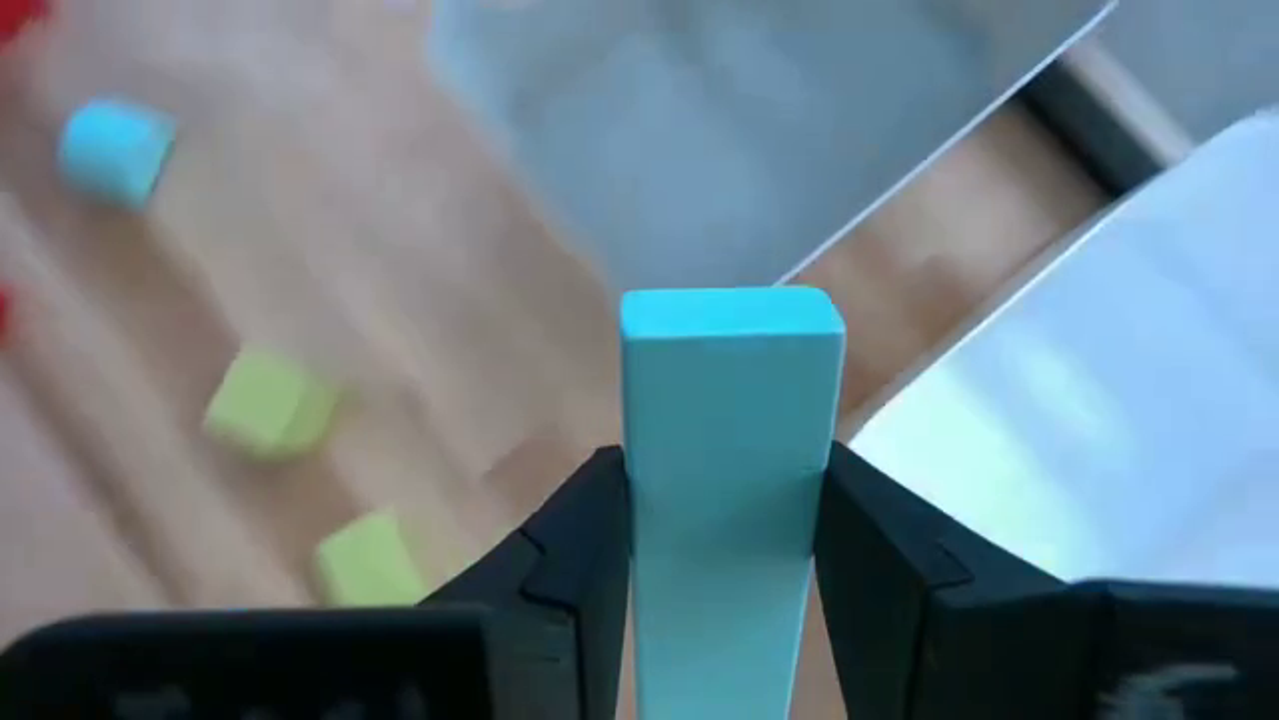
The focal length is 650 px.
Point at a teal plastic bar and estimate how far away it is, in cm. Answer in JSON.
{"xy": [730, 351], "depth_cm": 8.5}
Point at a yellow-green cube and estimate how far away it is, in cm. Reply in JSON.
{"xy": [272, 403], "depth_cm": 24.2}
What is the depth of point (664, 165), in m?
0.280
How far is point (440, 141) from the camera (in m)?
0.285
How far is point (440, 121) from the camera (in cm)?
28.6
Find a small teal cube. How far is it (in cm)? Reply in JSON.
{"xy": [116, 137], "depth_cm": 27.1}
